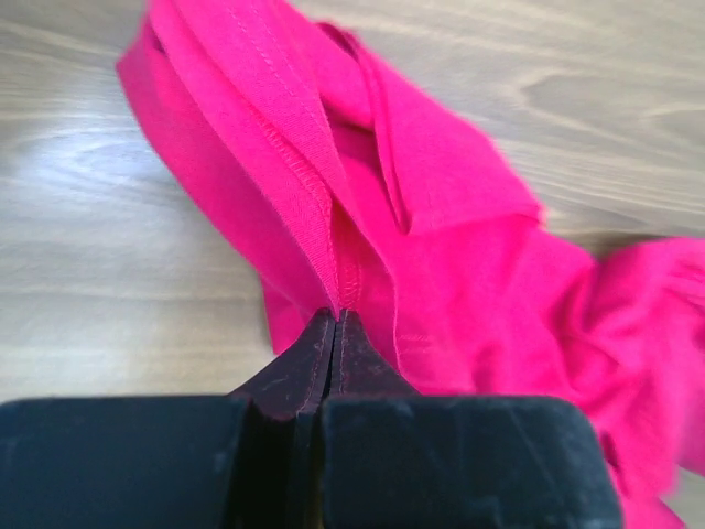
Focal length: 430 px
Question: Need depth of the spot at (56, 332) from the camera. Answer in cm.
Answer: ~20.7 cm

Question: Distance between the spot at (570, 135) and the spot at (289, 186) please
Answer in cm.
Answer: ~21.5 cm

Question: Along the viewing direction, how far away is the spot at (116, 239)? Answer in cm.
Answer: ~20.8 cm

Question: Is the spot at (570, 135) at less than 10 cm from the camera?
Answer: no

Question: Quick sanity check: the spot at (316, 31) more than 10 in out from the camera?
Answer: no

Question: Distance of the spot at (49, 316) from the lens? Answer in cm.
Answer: ~20.5 cm

